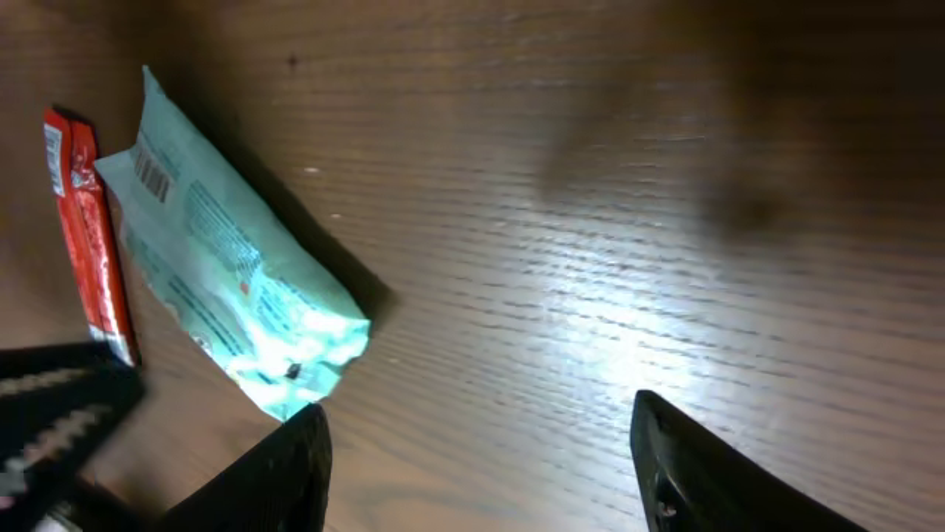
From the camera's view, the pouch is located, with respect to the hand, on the left.
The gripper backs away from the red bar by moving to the right.
